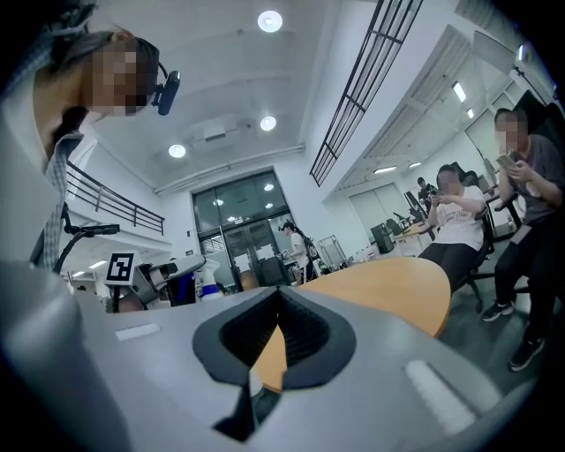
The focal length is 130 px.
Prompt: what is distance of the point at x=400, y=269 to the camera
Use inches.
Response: Close to 16.4 in.

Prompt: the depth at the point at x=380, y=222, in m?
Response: It's roughly 3.687 m from the lens.

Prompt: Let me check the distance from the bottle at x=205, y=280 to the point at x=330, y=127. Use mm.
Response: Somewhere around 3487 mm.

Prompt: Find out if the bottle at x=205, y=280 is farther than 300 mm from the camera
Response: no

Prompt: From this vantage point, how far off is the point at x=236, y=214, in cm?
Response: 390.5 cm, roughly.

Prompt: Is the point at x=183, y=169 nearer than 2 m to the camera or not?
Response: no

